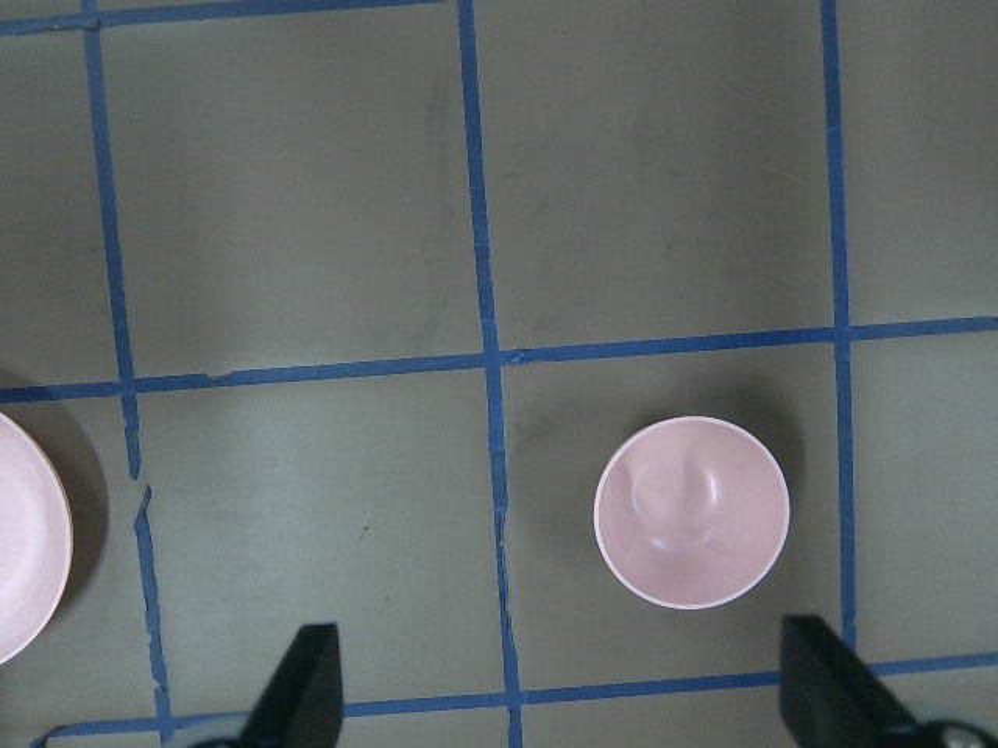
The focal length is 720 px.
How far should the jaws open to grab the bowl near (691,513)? 11.7cm
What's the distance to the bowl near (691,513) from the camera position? 48.2cm
